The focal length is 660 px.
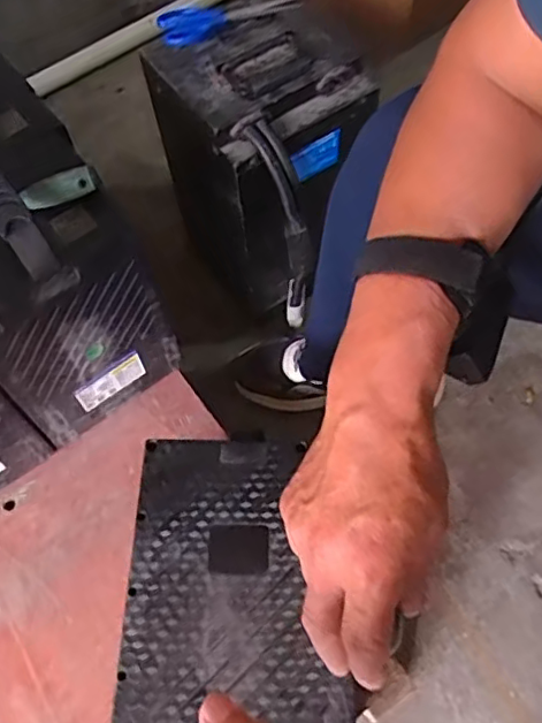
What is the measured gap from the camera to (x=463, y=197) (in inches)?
14.22

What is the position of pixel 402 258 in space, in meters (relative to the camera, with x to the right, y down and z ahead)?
(0.072, -0.057, 0.363)

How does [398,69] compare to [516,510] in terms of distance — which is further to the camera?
[398,69]

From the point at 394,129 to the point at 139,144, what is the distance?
2.343ft

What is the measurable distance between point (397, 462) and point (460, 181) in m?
0.156

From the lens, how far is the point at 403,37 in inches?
45.01

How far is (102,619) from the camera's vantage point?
652 millimetres

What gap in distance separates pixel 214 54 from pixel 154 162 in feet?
1.332

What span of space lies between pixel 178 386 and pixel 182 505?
238 millimetres

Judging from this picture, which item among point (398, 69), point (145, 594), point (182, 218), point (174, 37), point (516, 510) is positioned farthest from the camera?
point (398, 69)

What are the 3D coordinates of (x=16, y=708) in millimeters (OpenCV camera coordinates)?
(-240, 327, 627)

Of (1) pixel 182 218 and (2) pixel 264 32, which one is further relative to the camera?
(1) pixel 182 218

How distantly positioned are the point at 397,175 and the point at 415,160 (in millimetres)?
15

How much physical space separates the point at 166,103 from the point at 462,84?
45.1cm

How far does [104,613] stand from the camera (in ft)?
2.147

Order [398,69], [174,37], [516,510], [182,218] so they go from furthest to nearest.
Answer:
[398,69]
[182,218]
[516,510]
[174,37]

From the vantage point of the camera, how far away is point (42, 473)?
72.9cm

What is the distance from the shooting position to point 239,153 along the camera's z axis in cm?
66.0

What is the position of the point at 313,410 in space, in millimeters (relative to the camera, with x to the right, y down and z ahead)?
(54, 62, 842)

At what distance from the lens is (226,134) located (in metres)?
0.651

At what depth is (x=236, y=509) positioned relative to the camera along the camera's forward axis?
1.819 ft

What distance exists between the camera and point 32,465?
728mm
